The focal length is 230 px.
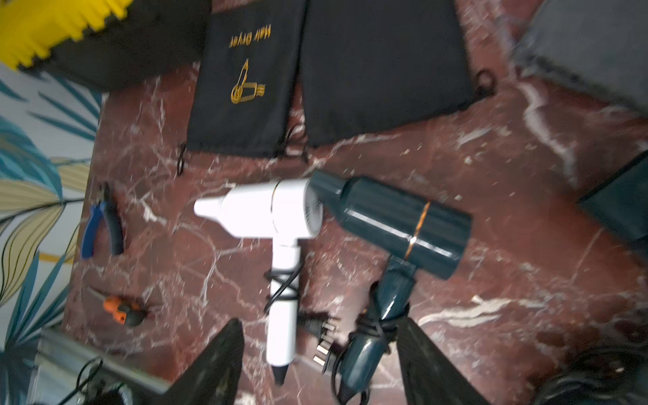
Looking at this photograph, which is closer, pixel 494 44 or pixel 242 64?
pixel 494 44

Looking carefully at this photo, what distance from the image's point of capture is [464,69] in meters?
0.251

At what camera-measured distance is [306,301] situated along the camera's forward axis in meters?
0.302

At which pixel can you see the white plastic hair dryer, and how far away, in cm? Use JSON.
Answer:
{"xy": [266, 214], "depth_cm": 26.3}

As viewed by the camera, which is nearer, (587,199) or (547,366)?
(587,199)

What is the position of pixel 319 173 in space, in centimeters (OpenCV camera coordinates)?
(0.1, -2.6, 24.6)

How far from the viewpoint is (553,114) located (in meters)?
0.231

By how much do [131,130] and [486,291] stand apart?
0.663 m

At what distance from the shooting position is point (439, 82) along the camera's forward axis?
260 mm

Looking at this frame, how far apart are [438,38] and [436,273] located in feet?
0.818

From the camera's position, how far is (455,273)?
245mm

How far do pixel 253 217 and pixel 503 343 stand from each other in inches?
11.29

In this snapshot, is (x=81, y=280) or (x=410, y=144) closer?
(x=410, y=144)

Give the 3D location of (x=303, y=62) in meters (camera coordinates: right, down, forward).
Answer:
(-0.022, -0.190, 0.340)

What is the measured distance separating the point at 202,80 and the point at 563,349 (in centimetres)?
58.0

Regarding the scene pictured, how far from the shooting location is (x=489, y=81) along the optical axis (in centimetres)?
25.3

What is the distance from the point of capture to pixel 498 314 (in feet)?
0.749

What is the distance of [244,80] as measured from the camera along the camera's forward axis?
0.381 meters
